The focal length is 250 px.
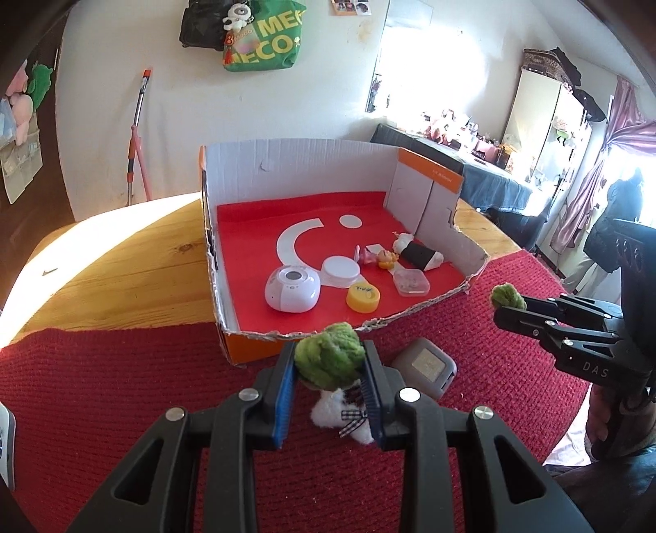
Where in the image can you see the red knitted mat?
(122,389)

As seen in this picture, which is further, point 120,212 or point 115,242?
point 120,212

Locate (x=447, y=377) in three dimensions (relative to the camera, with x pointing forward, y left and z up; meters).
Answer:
(0.170, -0.093, -0.072)

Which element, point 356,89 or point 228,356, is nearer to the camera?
point 228,356

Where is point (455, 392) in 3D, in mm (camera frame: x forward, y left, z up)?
(179, -107, -91)

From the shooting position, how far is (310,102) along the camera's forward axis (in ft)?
3.362

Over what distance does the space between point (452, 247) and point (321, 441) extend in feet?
0.876

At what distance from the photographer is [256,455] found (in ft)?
0.424

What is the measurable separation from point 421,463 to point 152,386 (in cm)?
18.6

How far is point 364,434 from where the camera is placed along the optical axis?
142 millimetres

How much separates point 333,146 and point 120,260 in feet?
1.037

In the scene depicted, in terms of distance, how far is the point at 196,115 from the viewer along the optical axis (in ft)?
2.843

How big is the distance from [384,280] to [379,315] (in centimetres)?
5.5

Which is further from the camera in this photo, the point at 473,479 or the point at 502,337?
the point at 502,337

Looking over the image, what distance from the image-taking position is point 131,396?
0.133 metres

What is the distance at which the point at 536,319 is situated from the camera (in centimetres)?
13.5

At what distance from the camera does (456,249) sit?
0.941 feet

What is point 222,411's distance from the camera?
6.5cm
